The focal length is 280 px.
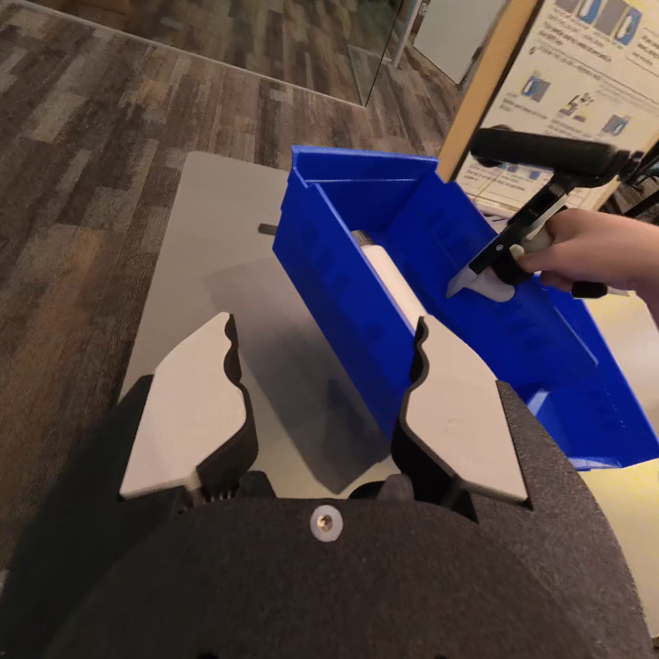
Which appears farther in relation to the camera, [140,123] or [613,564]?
[140,123]

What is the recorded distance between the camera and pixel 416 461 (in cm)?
6.9

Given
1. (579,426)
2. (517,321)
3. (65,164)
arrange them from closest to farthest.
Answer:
(517,321)
(579,426)
(65,164)

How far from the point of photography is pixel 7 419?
0.815 metres

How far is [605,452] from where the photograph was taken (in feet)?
1.355

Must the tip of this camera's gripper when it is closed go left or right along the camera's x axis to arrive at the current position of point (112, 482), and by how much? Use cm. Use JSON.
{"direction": "left", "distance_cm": 4.5}

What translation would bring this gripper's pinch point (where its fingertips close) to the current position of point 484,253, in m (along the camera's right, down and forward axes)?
(0.159, -0.069, 0.136)

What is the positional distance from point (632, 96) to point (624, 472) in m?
0.571

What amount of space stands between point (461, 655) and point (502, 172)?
545 mm

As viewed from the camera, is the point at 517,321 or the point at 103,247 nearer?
the point at 517,321

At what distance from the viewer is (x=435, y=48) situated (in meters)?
3.437

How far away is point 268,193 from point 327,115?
7.262 feet

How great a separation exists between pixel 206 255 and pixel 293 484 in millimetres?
338

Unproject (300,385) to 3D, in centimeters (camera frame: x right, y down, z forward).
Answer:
(-3.9, 7.4, 36.7)

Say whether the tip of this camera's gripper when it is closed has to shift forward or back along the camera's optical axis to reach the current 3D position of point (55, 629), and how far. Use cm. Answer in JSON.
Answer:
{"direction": "back", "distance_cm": 10.4}

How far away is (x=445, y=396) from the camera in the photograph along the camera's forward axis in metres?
0.081

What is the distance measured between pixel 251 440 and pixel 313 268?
17.6 centimetres

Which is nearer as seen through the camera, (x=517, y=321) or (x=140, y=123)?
(x=517, y=321)

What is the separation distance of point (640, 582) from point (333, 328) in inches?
22.35

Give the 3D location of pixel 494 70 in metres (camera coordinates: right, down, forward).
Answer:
(0.205, -0.323, 0.345)

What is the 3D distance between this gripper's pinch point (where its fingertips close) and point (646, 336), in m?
0.932

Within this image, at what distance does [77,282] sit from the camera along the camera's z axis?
1050 mm

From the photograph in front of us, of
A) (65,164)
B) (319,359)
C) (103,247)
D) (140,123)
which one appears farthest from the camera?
(140,123)

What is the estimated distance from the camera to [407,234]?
0.352 m

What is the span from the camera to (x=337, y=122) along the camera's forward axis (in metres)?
2.180

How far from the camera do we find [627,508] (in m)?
0.429

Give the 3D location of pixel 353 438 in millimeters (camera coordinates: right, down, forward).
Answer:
(30, 140, 355)
